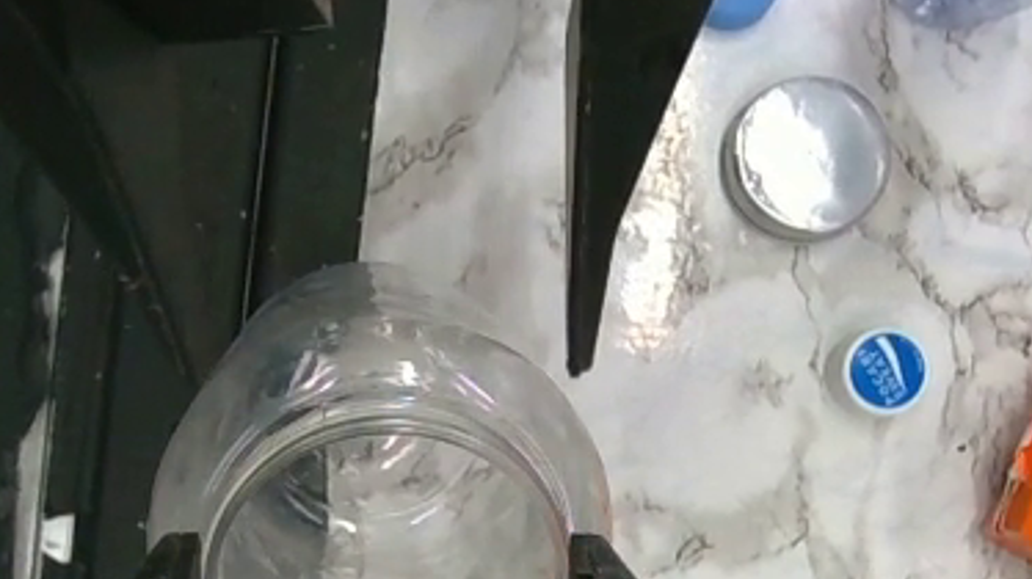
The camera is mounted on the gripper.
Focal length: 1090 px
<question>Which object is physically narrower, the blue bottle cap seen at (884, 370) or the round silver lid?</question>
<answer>The blue bottle cap</answer>
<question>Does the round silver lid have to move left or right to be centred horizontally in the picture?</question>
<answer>Left</answer>
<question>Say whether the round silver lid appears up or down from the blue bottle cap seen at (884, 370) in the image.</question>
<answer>Up</answer>
